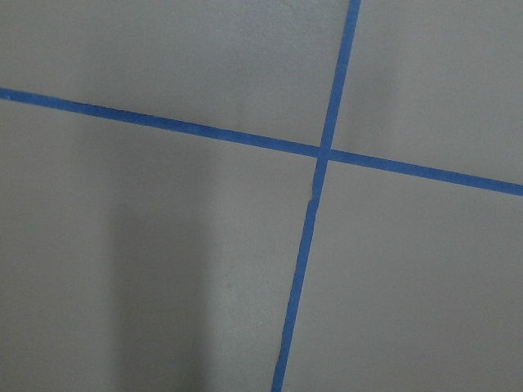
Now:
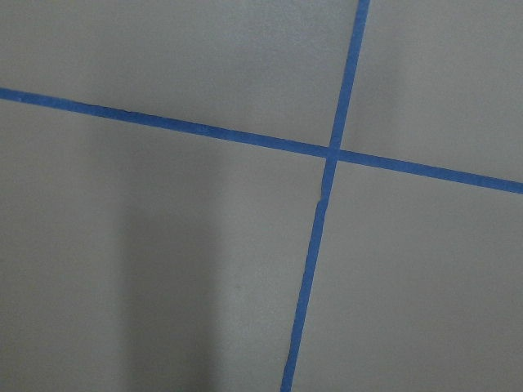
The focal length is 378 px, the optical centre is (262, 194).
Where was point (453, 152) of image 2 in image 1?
[442, 152]
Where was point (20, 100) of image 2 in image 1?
[9, 98]
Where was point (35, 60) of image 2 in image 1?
[25, 58]
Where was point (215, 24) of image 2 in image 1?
[206, 23]
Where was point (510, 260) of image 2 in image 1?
[498, 259]
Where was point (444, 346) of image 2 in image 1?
[434, 345]
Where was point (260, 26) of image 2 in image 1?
[251, 26]
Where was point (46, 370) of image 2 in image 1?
[35, 370]
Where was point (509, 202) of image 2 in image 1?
[498, 201]
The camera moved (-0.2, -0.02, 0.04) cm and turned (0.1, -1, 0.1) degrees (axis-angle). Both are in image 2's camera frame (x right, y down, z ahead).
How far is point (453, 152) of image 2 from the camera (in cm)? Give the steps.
Same point in image 1: (442, 152)
Lens distortion: small
Without the rotation = (442, 152) rotated by (-0.1, 1, -0.1) degrees = (450, 152)
Shift in x = 450 - 453 = -3 px, too small to triangulate
Depth ≈ 34.3 cm
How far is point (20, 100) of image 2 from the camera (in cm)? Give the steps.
Same point in image 1: (9, 98)
Lens distortion: small
Without the rotation = (9, 98) rotated by (-0.1, 1, -0.1) degrees = (18, 100)
Shift in x = 18 - 20 = -2 px, too small to triangulate
Depth ≈ 33.9 cm
